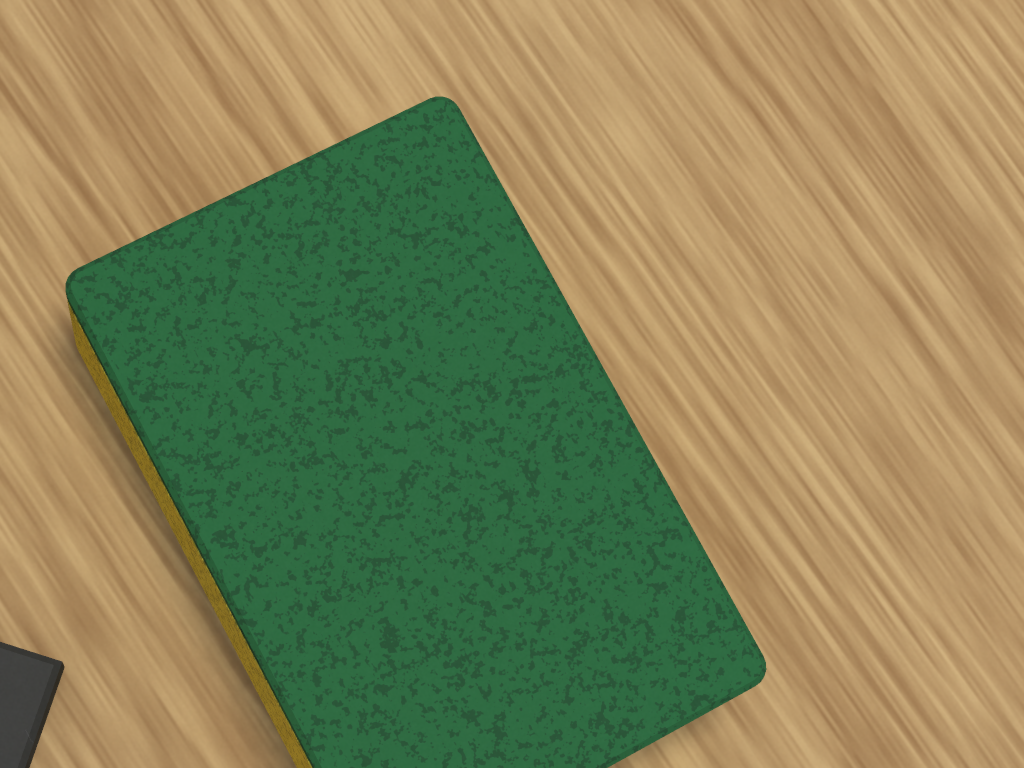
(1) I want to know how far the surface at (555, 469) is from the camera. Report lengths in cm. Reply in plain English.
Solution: Somewhere near 43.5 cm.
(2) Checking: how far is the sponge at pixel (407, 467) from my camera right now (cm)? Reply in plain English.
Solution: The depth is 43.2 cm.
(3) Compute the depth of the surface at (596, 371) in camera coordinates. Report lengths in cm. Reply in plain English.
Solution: It's about 43.9 cm away.
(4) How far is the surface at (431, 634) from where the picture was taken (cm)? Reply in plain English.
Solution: About 42.6 cm from the camera.
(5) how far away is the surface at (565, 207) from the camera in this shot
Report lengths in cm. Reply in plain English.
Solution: Depth: 48.8 cm.
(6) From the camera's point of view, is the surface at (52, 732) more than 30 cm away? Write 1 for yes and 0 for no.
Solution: 1
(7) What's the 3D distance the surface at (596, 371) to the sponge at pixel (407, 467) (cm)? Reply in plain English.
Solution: Straight line: 3.6 cm.
